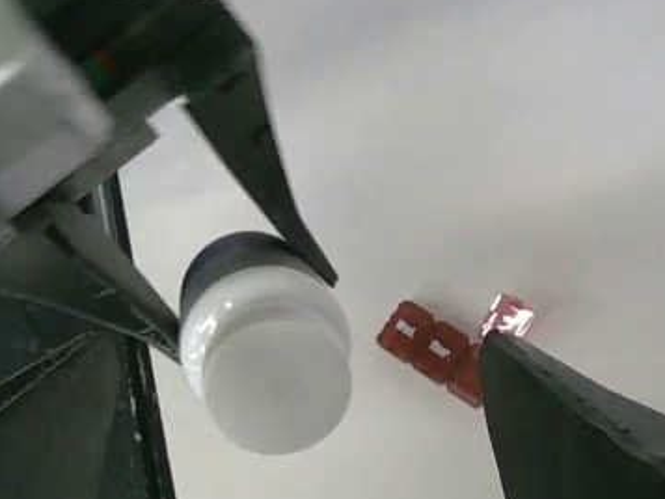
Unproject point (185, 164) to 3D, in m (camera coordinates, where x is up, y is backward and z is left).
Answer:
(0.074, -0.634, 0.129)

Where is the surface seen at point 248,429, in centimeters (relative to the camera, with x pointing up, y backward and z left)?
(-4.7, -19.1, 2.2)

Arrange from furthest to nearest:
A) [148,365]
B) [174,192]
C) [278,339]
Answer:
[174,192] → [148,365] → [278,339]

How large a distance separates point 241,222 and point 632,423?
523mm

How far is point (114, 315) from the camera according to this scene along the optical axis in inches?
8.78

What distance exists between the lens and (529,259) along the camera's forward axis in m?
0.542

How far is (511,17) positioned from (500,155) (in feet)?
0.438

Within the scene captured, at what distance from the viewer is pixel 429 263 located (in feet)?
1.827

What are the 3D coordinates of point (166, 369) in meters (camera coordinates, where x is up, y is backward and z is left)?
(-0.094, -0.565, 0.130)

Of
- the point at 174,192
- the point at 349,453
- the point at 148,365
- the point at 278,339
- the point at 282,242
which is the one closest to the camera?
the point at 278,339

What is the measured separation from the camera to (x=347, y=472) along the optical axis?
0.508 metres

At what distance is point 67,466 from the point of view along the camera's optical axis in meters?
0.117

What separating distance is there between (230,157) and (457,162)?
399 mm

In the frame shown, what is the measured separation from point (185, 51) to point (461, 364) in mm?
376

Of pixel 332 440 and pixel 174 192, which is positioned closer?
pixel 332 440

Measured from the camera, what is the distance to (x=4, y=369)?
1.925 ft

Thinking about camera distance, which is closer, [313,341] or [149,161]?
[313,341]

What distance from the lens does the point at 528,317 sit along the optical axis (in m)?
0.494

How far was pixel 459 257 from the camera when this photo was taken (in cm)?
55.4

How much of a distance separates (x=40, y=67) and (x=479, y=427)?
1.453ft

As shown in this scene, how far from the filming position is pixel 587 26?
609 millimetres

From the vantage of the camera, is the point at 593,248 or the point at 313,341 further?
the point at 593,248

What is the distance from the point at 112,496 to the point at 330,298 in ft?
1.300
